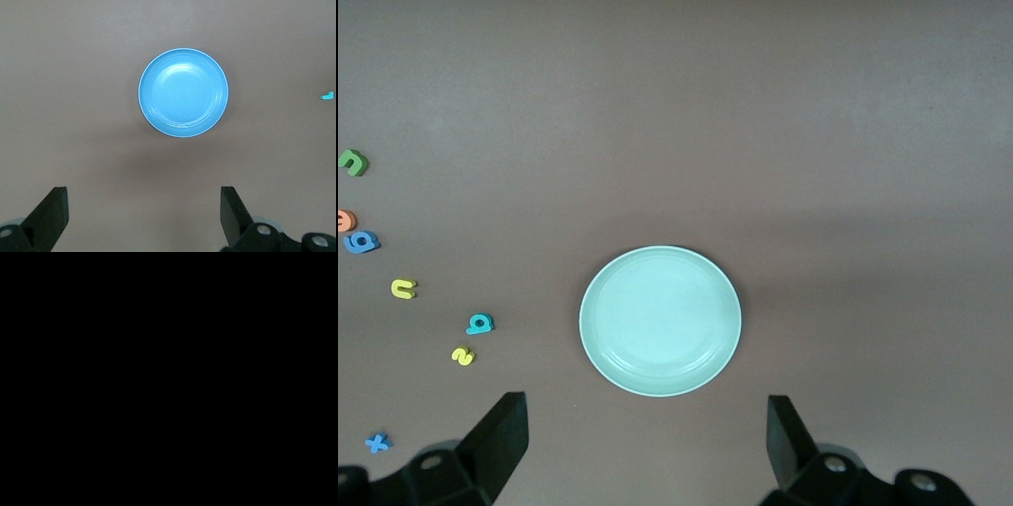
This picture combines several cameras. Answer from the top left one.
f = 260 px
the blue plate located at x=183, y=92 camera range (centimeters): 59
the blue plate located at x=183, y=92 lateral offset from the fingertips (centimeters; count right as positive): +6
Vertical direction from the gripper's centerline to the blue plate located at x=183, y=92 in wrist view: up
